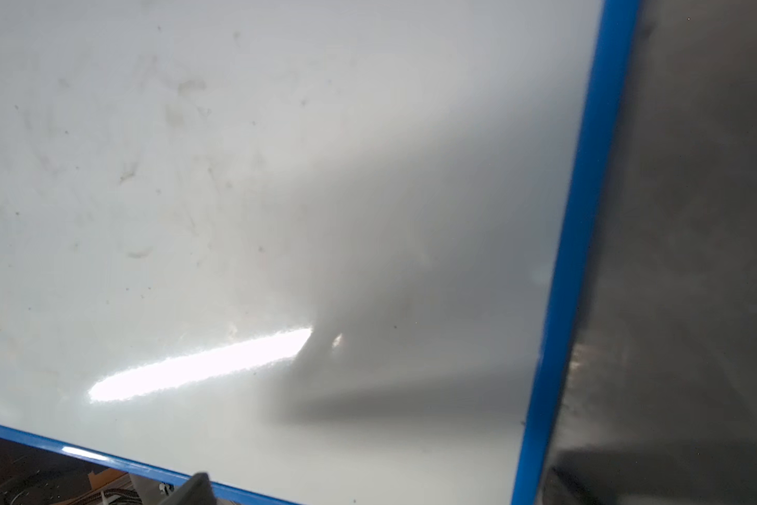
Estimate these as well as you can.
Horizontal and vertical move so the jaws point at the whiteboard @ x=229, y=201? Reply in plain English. 4.5 cm left and 6.5 cm up, then it's aligned.
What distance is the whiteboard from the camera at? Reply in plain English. Maybe 10.2 cm.
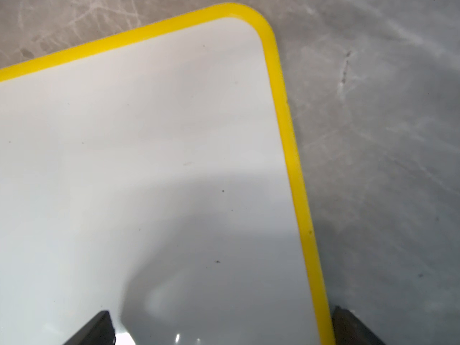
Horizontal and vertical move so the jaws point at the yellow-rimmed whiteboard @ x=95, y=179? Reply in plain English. 5.9 cm left and 4.2 cm up, then it's aligned.
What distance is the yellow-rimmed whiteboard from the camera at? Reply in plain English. Maybe 10.9 cm.
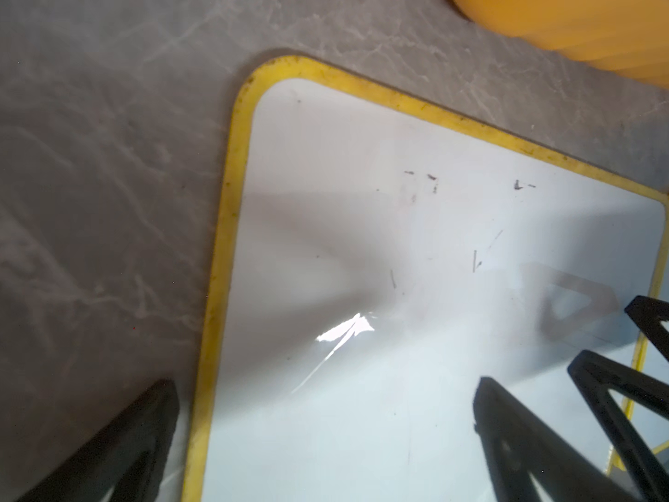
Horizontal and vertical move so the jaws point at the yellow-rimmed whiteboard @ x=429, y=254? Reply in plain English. 4.3 cm right and 1.7 cm up, then it's aligned.
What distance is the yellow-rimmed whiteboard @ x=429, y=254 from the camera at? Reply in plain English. Maybe 13.0 cm.
